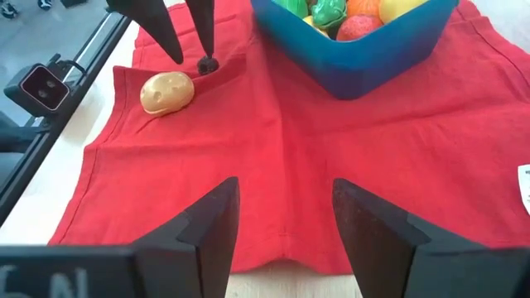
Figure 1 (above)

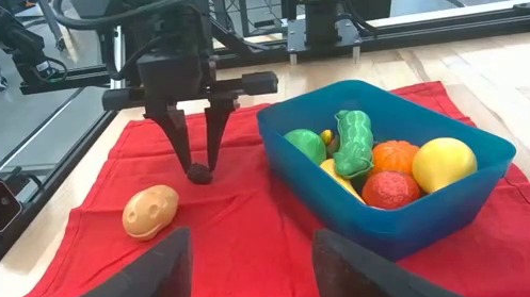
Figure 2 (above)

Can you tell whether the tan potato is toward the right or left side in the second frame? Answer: left
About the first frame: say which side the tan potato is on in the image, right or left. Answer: left
